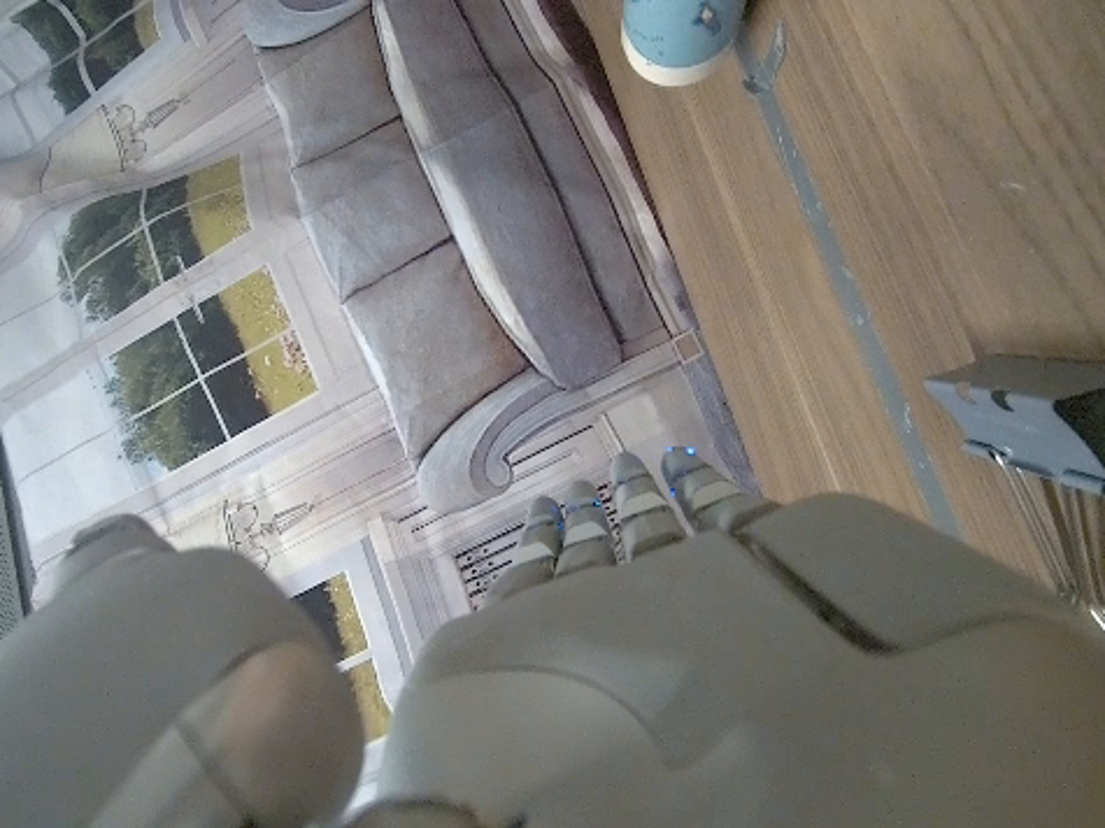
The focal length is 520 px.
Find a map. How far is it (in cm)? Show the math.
Position in the image: (682, 36)
Edges: (622, 44), (733, 44)
Apparent span = 733 - 622 = 111 px
Physical span ≈ 5.8 cm
Depth = focal length * physical span / apparent span = 520 * 5.8 / 111 = 27.2 cm
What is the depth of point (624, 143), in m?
0.589
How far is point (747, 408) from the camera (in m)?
0.486
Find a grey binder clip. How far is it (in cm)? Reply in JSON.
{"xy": [1050, 419], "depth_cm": 15.4}
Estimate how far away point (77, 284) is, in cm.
69.3
